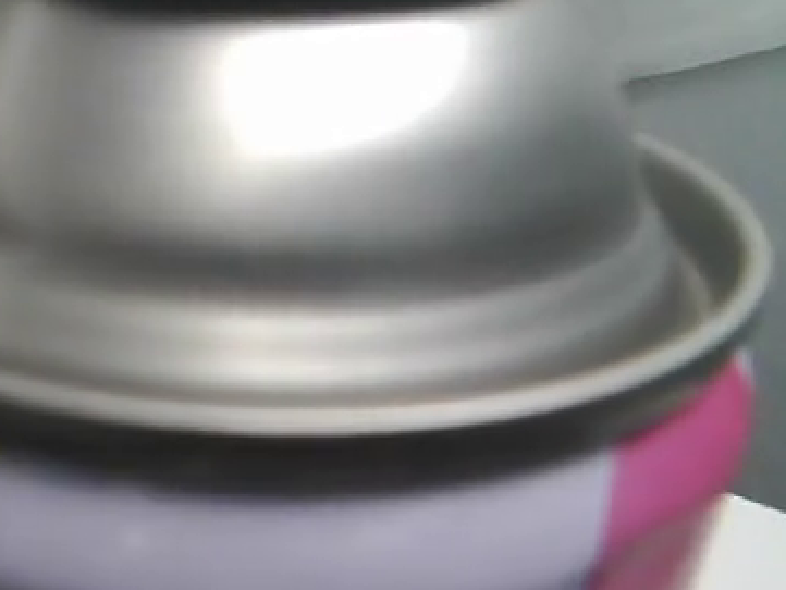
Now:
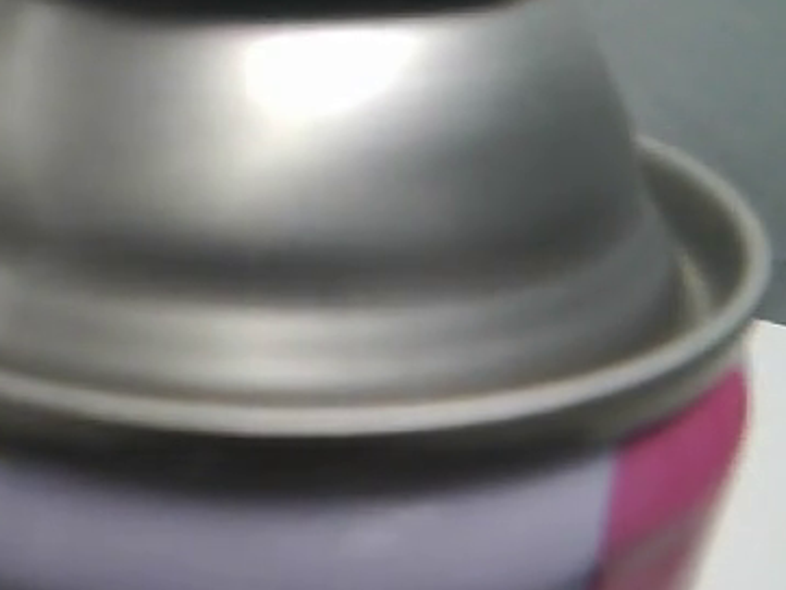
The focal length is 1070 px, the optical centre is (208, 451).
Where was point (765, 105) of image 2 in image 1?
out of view
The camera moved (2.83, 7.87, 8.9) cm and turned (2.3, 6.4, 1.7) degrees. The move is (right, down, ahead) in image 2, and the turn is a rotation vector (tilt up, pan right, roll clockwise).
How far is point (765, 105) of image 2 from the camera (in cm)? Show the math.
In image 1: out of view, so can't triangulate
Depth ≈ 51.9 cm
